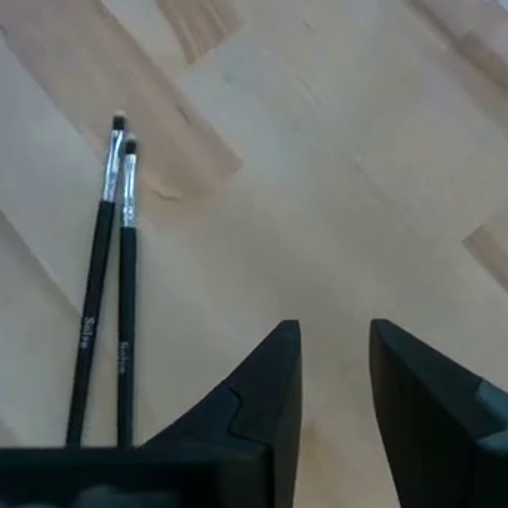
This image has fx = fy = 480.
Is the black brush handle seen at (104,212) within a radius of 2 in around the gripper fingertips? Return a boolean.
false
